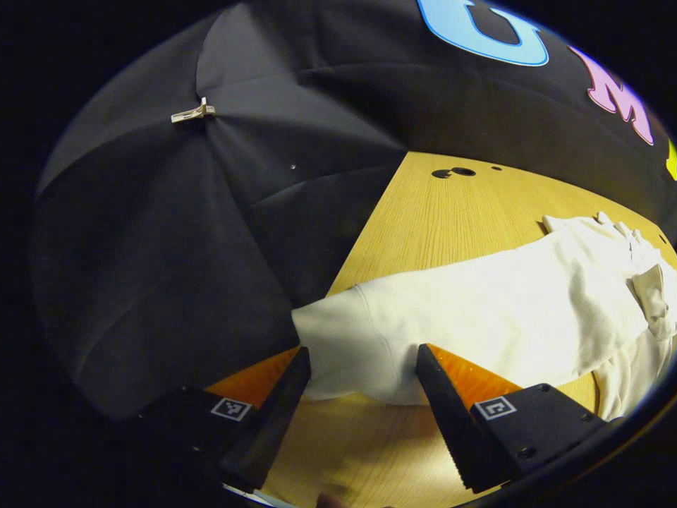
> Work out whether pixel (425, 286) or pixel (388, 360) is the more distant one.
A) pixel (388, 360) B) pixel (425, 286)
B
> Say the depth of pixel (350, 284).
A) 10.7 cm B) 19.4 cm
B
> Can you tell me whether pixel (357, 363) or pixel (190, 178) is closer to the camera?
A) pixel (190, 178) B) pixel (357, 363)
B
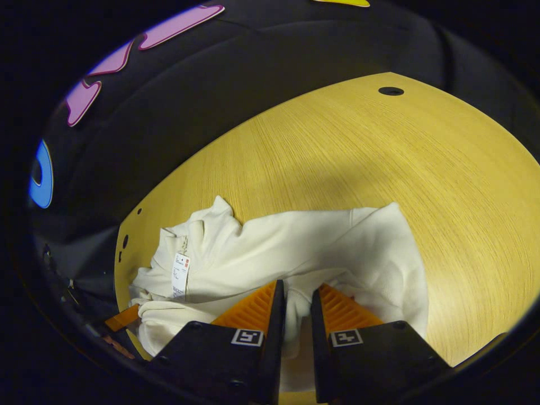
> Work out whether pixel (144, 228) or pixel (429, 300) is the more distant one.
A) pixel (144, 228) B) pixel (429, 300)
A
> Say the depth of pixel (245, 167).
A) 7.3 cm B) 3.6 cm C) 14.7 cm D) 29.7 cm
D
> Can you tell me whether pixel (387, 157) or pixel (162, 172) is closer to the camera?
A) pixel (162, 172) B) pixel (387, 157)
B
